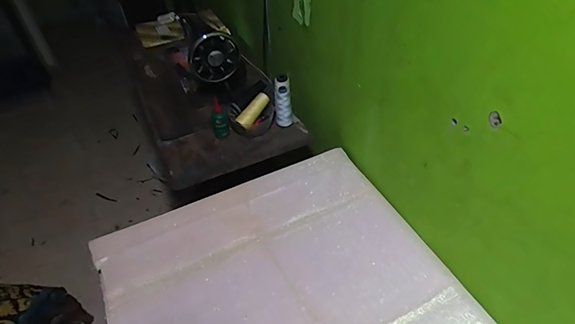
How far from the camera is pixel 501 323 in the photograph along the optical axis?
663mm

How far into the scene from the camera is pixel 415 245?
798mm

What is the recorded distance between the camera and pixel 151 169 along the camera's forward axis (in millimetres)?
2051

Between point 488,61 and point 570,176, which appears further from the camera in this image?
point 488,61

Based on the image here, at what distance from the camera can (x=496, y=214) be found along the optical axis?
0.593 metres

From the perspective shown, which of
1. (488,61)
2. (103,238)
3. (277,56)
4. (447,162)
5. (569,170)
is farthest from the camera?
(277,56)

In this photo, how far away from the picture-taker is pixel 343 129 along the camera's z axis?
100.3cm

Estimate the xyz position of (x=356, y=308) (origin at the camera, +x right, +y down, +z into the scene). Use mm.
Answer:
(125, 265, 701)

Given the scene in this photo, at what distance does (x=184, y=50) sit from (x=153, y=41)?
26.2 centimetres

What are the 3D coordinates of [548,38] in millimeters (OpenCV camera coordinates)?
(300, -142, 446)

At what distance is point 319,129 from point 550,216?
63.2 cm

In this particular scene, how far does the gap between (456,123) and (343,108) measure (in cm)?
39.8

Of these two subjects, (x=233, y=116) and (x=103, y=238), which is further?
(x=233, y=116)

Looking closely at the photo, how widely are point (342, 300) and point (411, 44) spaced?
466mm

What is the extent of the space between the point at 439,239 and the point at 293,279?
28.9 centimetres

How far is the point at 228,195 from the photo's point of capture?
35.49 inches

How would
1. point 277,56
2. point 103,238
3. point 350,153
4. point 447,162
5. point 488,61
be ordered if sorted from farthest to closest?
point 277,56
point 350,153
point 103,238
point 447,162
point 488,61

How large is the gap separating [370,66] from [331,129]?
26.1 centimetres

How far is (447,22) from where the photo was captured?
574 mm

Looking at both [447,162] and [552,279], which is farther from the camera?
[447,162]

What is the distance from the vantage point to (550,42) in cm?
44.4

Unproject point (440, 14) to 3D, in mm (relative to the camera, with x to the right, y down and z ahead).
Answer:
(230, -220, 581)

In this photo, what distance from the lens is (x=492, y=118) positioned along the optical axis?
0.535 m
